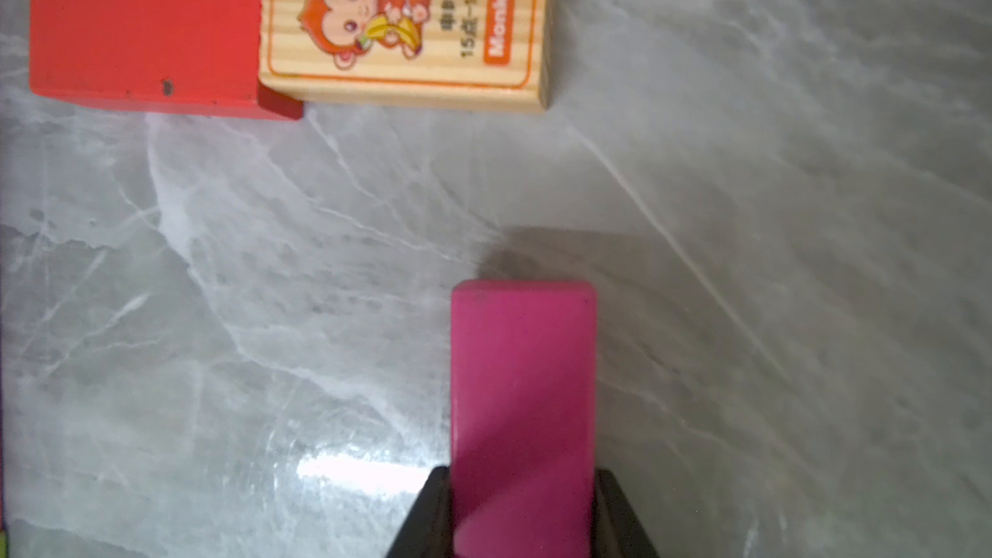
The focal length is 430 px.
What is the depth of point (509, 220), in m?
0.098
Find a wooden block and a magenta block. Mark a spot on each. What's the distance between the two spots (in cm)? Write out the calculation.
Wooden block: at (397, 16), depth ≈ 8.6 cm
Magenta block: at (521, 326), depth ≈ 8.3 cm
Difference in the image plane ≈ 6.2 cm
Depth difference = 8.6 − 8.3 = 0.3 cm
Total distance = √(difference in the image plane² + depth difference²) = √(6.2² + 0.3²) = 6.2 cm
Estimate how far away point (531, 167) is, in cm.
9.7
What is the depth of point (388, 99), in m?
0.095
